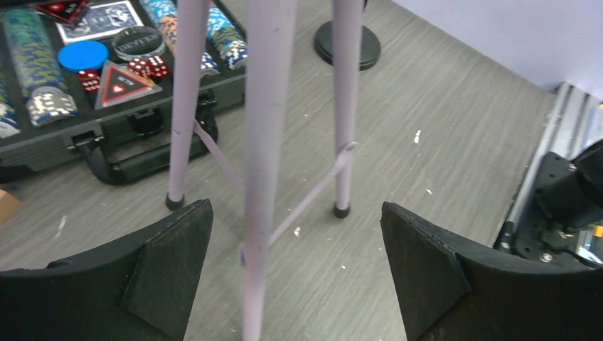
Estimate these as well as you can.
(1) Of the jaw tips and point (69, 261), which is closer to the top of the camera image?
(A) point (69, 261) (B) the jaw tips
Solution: B
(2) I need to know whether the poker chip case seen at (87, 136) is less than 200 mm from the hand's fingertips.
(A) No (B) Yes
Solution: A
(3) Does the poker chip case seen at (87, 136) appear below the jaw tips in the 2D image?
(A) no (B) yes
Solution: A
